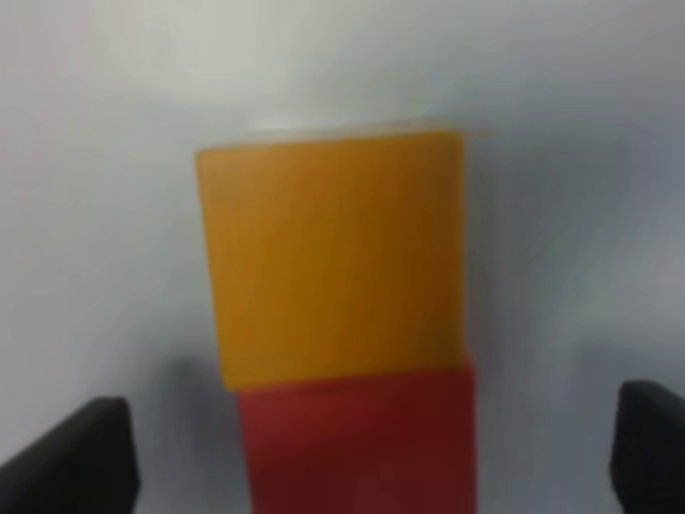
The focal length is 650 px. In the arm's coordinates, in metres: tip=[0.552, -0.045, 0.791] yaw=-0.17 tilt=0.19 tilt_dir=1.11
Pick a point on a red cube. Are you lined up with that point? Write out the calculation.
Red cube: at (360, 439)
Where the gripper would land: (358, 420)
Error right in the picture ≈ 0.000 m
Error up in the picture ≈ -0.001 m
Picture right, in the arm's axes = (cos(yaw), sin(yaw)) = (cos(-0.17), sin(-0.17)) = (0.986, -0.169)
Picture up, in the arm's axes = (-sin(yaw), cos(yaw)) = (0.169, 0.986)
Move = error right × picture right + error up × picture up = 0.000 × (0.986, -0.169) + (-0.001) × (0.169, 0.986) = (0.000, -0.001) m
Target = tip + move = (0.552, -0.045) + (0.000, -0.001) = (0.552, -0.046) m
Length of the move = √(0.000² + (-0.001)²) = 0.001 m
Lined up (within 0.02 m)? 0.001 < 0.02, so yes
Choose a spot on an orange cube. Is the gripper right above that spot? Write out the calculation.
Orange cube: at (337, 257)
Where the gripper would land: (358, 420)
Error right in the picture ≈ -0.005 m
Error up in the picture ≈ 0.033 m
Picture right, in the arm's axes = (cos(yaw), sin(yaw)) = (cos(-0.17), sin(-0.17)) = (0.986, -0.169)
Picture up, in the arm's axes = (-sin(yaw), cos(yaw)) = (0.169, 0.986)
Move = error right × picture right + error up × picture up = -0.005 × (0.986, -0.169) + 0.033 × (0.169, 0.986) = (0.001, 0.033) m
Target = tip + move = (0.552, -0.045) + (0.001, 0.033) = (0.553, -0.012) m
Length of the move = √(0.001² + 0.033²) = 0.033 m
Lined up (within 0.02 m)? 0.033 ≥ 0.02, so no
